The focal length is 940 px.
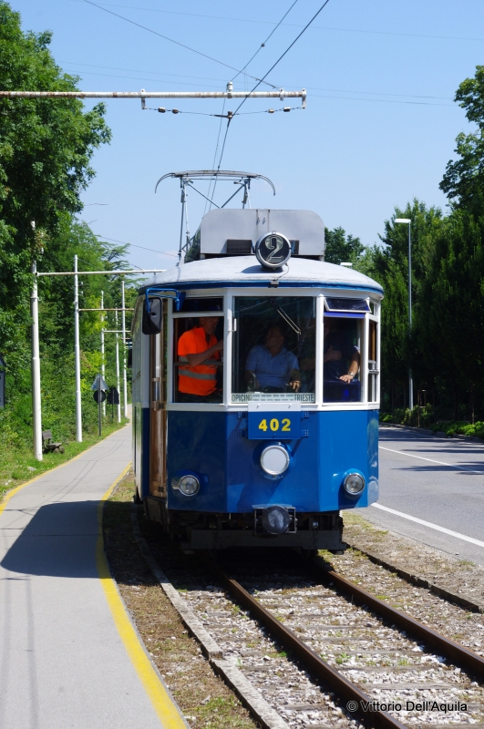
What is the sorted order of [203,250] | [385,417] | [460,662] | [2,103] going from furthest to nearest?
[385,417]
[2,103]
[203,250]
[460,662]

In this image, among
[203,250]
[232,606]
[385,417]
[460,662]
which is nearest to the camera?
[460,662]

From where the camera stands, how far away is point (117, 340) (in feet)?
212

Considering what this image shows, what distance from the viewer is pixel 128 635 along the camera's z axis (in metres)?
6.96

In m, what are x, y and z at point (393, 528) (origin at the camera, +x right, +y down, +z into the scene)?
(2.09, 2.28, 13.05)

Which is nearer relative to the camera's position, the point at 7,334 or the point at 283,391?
the point at 283,391

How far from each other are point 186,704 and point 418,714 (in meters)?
1.33

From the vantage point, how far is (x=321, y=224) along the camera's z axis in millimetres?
10289

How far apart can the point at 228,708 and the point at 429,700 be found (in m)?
1.17

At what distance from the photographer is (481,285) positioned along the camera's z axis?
3616 centimetres

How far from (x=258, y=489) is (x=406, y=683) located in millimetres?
3190

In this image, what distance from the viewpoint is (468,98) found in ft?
140

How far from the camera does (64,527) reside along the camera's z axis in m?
13.1

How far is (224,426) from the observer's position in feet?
28.9

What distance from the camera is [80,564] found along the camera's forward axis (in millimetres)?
10070

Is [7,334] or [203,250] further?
[7,334]

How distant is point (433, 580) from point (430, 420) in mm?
38834

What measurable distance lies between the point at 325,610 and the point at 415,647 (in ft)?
4.52

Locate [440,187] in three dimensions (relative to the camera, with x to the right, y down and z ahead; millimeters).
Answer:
(9729, -8680, 46188)

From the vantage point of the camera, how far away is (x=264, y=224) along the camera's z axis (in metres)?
10.1

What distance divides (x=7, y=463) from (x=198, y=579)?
15.3 metres

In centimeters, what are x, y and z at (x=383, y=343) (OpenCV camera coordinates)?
(869, -126, 5800)
